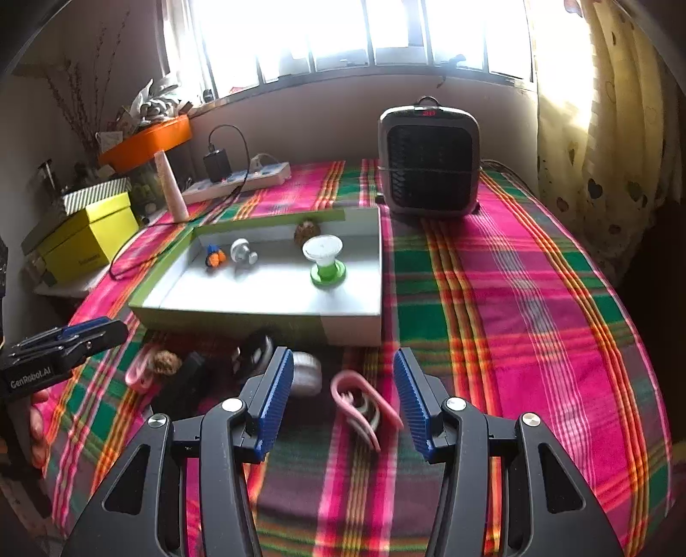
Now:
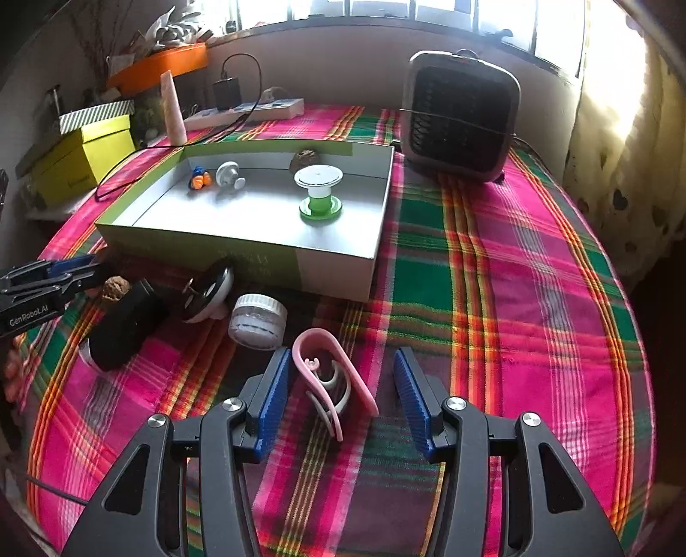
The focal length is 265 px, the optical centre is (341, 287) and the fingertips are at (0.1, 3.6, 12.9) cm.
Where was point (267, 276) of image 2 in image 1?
[298, 337]
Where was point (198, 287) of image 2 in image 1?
[243, 354]
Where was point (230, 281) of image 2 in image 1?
[271, 347]
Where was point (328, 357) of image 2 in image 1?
[358, 391]
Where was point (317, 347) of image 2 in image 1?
[349, 385]
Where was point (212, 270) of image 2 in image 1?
[251, 339]
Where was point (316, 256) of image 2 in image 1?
[337, 319]
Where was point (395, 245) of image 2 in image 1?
[395, 294]
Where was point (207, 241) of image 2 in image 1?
[242, 317]
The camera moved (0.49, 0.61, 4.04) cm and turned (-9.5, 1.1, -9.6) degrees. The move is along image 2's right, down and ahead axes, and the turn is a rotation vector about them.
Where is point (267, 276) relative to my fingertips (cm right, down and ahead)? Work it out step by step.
Match in image 1: (298, 337)
Lens distortion: small
With the camera's turn undone = (298, 337) rotated by (9.5, -1.1, 9.6) degrees = (289, 285)
Parallax in x = 289 − 267 = 22 px
Pixels from centre = 289 − 341 = -52 px
Depth = (focal length × move right − pixels from centre × move ahead) ÷ parallax = (265 × 0.49 − (-52) × 4.04) ÷ 22 = (129.85 − (-210.08)) ÷ 22 = 339.93 ÷ 22 = 15.5 cm
Right of the camera = (x − centre x) × depth ÷ focal length = (267 − 341) × 15.5 ÷ 265 = -4.3 cm
Down from the camera = (y − centre y) × depth ÷ focal length = (276 − 287) × 15.5 ÷ 265 = -0.6 cm
Offset = (right, down, depth) − fingertips = (-4.3, -0.6, 15.5) − (0.1, 3.6, 12.9) = (-4.4, -4.2, 2.6) cm
Is that point where the fingertips would close? no
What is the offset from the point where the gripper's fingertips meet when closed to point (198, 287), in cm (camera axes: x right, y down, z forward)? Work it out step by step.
Match in image 1: (243, 354)
Lens distortion: too large to triangulate
Estimated depth ≈ 13.0 cm
Right of the camera ≈ -7.8 cm
Down from the camera ≈ 0.0 cm
Offset = (right, down, depth) − fingertips = (-7.8, 0.0, 13.0) − (0.1, 3.6, 12.9) = (-7.9, -3.6, 0.1) cm
Is that point where the fingertips would close? no
